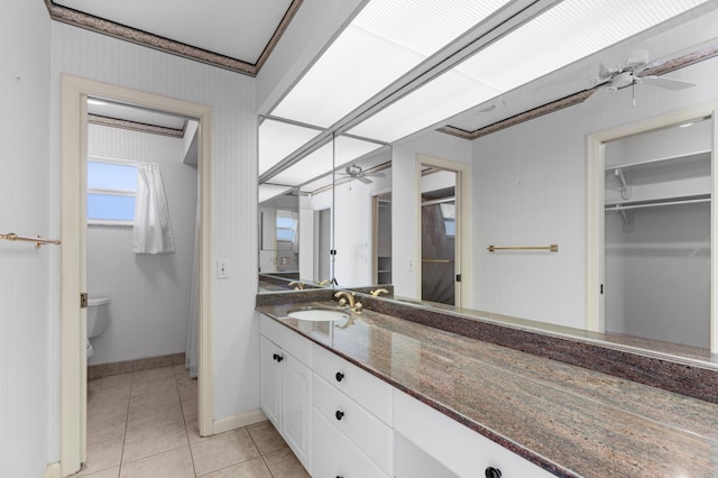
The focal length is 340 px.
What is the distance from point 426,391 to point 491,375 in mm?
247

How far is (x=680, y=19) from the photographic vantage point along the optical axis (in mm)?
935

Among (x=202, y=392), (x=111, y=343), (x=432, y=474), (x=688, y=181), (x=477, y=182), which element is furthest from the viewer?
(x=111, y=343)

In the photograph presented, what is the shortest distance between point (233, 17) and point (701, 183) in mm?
2063

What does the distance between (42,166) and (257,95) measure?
47.9 inches

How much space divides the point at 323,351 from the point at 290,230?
123cm

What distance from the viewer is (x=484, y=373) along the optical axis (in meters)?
1.07

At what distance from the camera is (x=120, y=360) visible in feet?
10.4

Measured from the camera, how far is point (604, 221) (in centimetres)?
94

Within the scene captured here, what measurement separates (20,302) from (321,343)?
1.19m

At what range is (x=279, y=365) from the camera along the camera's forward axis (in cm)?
193

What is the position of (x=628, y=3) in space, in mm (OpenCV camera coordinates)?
(816, -711, 1032)

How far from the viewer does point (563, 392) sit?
92cm

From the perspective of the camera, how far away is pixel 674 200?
0.77 metres

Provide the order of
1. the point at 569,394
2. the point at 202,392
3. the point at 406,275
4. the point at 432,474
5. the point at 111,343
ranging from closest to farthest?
the point at 569,394 → the point at 432,474 → the point at 406,275 → the point at 202,392 → the point at 111,343

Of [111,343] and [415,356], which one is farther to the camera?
[111,343]

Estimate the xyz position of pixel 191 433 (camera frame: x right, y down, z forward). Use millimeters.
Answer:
(-1050, 1219, 2139)

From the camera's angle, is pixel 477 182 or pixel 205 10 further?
pixel 205 10

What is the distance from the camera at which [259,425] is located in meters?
2.23

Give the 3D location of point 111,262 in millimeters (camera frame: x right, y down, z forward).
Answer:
(-2298, 214, 3172)

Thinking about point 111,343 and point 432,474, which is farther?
point 111,343

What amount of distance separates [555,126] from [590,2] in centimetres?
41

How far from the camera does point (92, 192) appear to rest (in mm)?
3127
